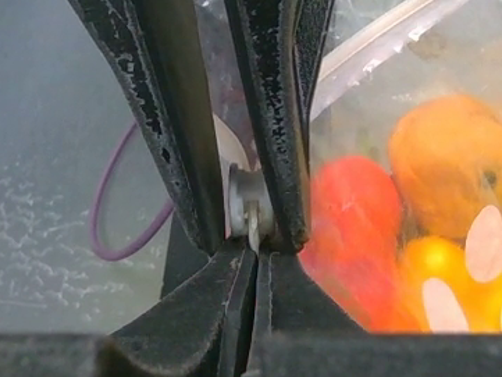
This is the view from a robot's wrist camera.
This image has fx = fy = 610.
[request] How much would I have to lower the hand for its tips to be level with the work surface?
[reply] About 26.3 cm.
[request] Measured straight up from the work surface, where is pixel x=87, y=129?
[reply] About 0.0 cm.
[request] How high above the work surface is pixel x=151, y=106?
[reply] About 31.8 cm.
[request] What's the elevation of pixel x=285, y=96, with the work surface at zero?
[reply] About 31.1 cm.
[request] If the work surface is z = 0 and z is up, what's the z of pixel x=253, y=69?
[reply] About 31.7 cm.
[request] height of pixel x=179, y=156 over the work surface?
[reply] About 30.9 cm.
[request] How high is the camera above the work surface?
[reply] About 39.2 cm.
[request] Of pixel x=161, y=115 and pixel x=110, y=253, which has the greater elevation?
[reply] Pixel x=161, y=115.
